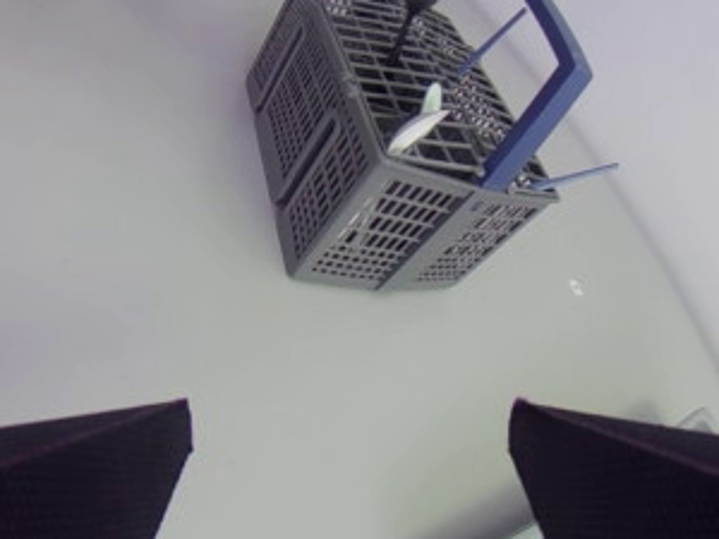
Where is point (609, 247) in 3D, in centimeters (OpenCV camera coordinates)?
(30.9, -2.7, 62.5)

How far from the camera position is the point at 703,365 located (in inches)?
23.74

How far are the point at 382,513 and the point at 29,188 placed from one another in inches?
11.21

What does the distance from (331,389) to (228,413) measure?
68mm

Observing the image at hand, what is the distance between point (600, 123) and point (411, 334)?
1.911 feet

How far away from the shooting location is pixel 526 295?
1.556 ft

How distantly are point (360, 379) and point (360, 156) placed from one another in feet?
0.45

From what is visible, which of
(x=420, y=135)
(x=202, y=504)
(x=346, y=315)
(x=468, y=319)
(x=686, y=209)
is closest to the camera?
(x=202, y=504)

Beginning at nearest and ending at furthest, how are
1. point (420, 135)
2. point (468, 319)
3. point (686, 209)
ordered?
point (420, 135), point (468, 319), point (686, 209)

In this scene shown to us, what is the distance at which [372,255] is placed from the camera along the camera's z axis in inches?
13.49

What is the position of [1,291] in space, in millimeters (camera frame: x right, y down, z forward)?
(-190, 11, 245)

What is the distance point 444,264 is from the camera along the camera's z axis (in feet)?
1.23

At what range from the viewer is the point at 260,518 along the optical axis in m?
0.25

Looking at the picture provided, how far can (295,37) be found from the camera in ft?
1.15

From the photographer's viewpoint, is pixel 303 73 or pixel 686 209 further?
pixel 686 209

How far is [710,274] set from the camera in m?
0.64

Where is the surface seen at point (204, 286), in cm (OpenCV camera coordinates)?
(-9.1, 1.0, 31.4)

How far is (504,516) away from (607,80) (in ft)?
2.25

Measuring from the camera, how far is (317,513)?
269 millimetres

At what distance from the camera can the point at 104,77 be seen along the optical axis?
0.37 meters

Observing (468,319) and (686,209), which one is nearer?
(468,319)

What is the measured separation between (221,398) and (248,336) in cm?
4.4

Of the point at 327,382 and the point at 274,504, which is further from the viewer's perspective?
the point at 327,382
